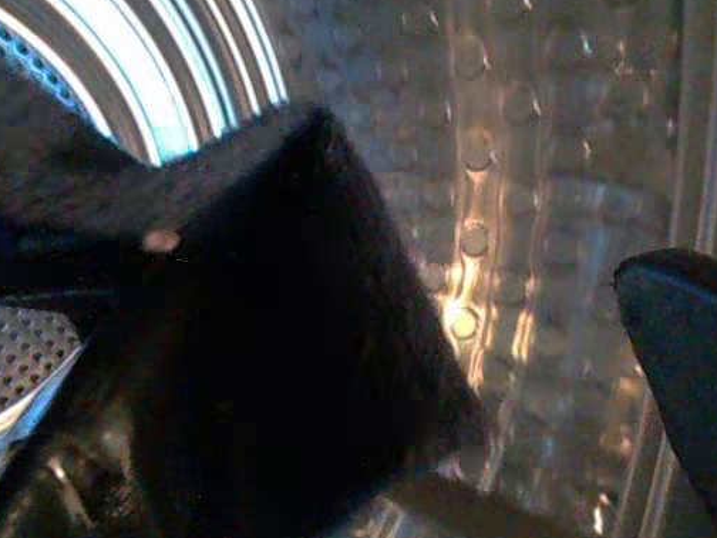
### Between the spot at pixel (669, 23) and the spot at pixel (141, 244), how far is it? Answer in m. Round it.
0.26 m

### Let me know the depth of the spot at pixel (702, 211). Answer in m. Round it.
0.26 m

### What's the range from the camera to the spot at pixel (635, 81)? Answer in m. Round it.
0.27 m

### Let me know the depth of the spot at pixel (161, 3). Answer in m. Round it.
0.44 m

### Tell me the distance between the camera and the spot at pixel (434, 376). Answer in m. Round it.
0.09 m

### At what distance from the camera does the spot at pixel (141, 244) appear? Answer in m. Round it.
0.07 m

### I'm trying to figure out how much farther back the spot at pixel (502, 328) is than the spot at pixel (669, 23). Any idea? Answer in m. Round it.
0.11 m

